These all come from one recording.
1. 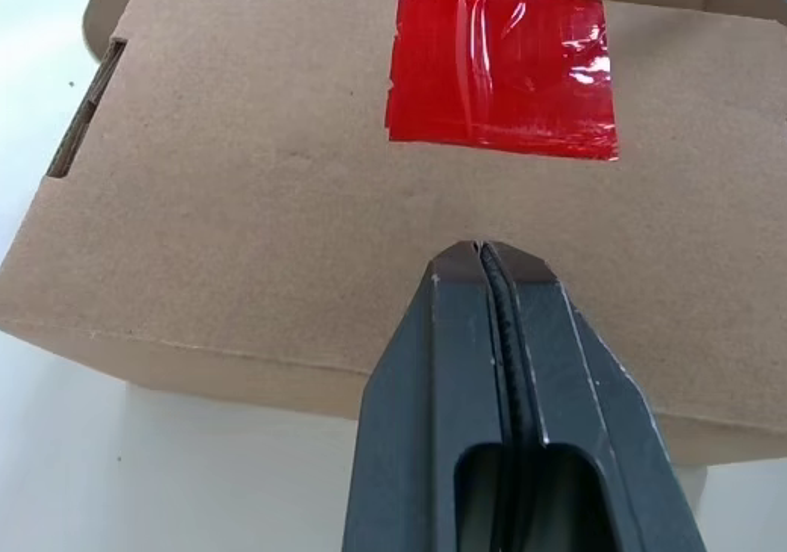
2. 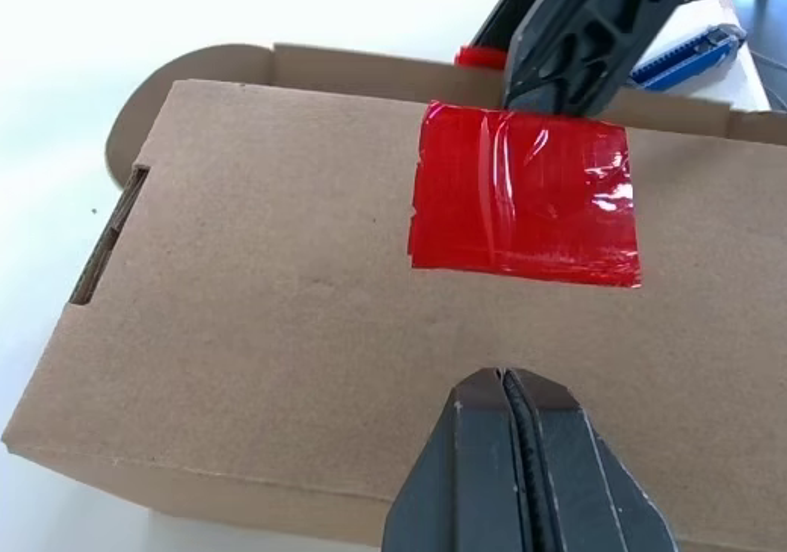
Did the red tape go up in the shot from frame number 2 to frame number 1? Yes
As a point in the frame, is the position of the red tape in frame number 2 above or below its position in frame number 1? Below
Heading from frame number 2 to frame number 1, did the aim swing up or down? Down
